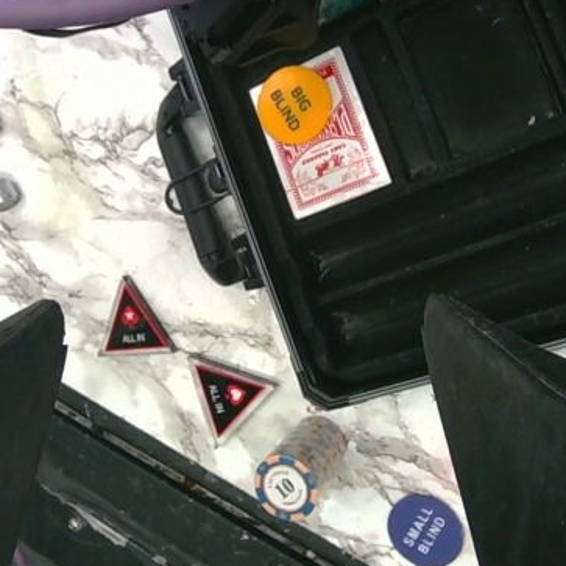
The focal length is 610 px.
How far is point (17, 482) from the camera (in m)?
0.119
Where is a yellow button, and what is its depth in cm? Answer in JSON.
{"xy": [295, 102], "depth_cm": 38.2}
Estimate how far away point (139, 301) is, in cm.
46.5
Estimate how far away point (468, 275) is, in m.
0.363
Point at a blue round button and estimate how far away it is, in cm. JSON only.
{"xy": [423, 524], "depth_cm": 39.5}
